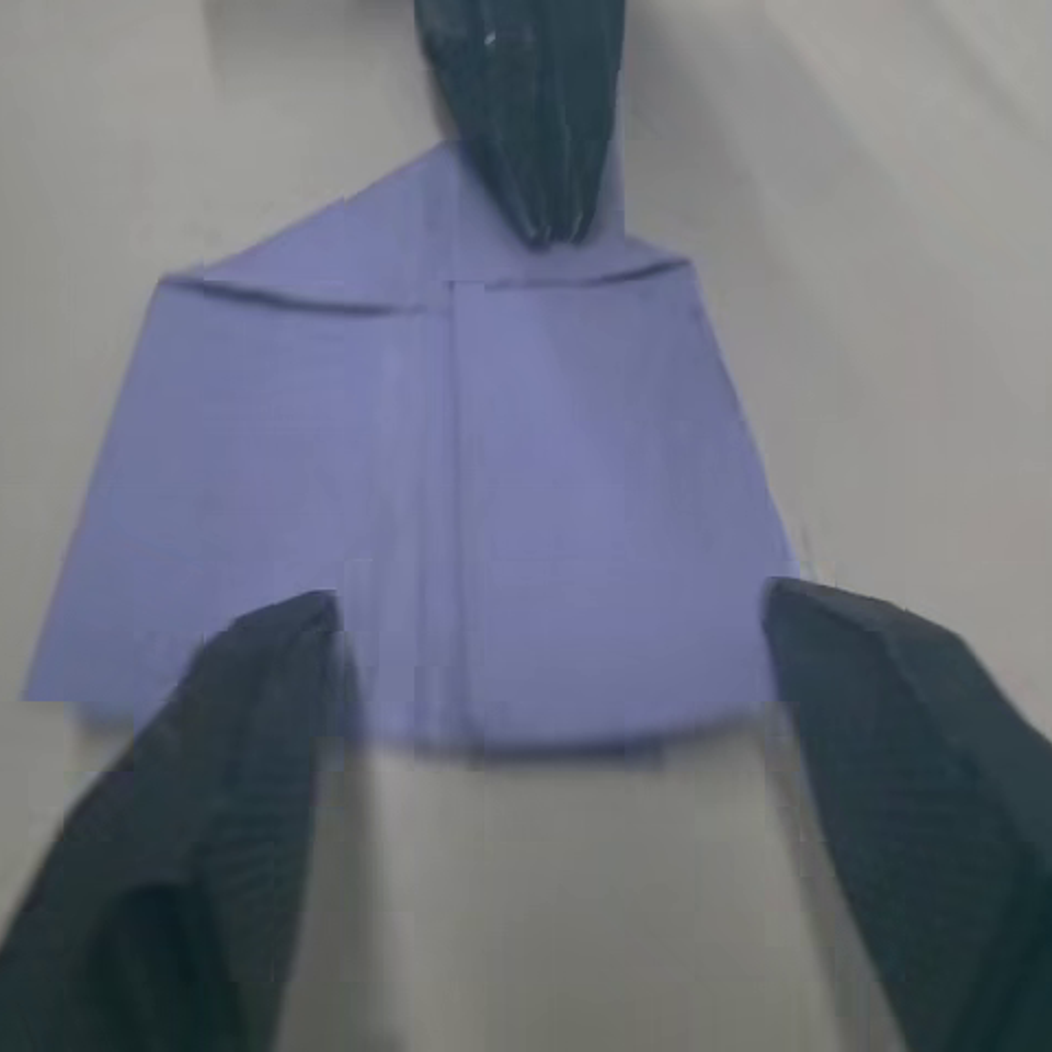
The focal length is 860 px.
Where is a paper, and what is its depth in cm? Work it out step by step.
Pixel: (467, 432)
Edge pixels: (112, 420), (760, 473)
Apparent span = sqrt((760 - 112)^2 + (473 - 420)^2) = 650 px
Physical span ≈ 9.3 cm
Distance = focal length * physical span / apparent span = 860 * 9.3 / 650 = 12.3 cm
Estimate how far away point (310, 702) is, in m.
0.09
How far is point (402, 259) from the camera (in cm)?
13.8
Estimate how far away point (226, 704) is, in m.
0.07
